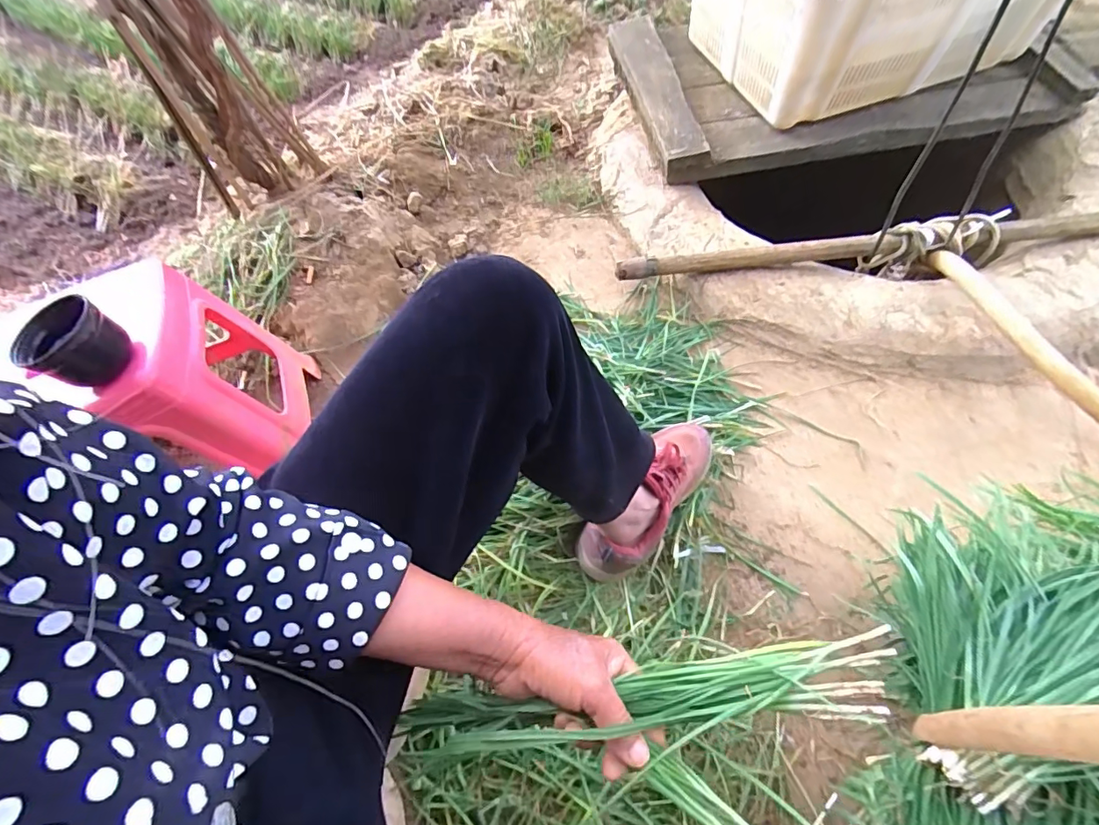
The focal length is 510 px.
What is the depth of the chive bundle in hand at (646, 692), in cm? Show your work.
Edge pixels: (402, 732), (891, 658)
Physical size ≈ 34.5 cm
Size in the image = sqrt((891 - 402)^2 + (732 - 658)^2) = 495 px
Depth = focal length * physical size / size in the image = 510 * 34.5 / 495 = 35.5 cm
